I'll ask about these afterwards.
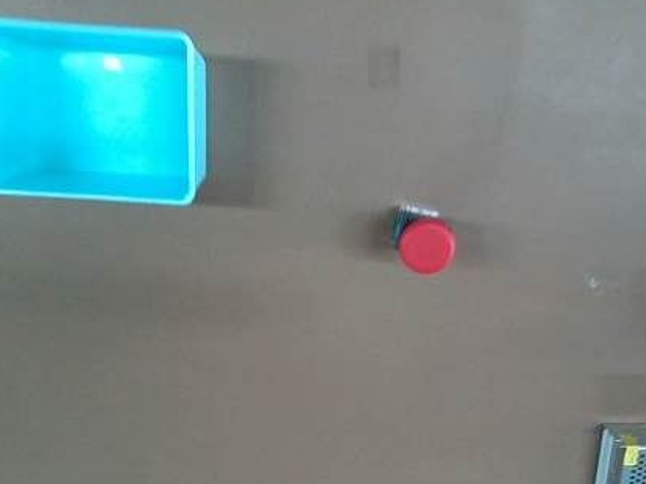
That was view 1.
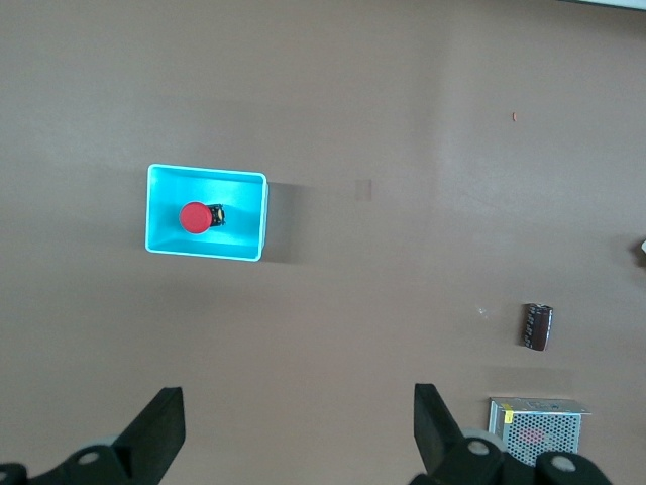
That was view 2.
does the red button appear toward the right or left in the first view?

right

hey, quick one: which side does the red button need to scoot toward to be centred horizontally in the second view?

right

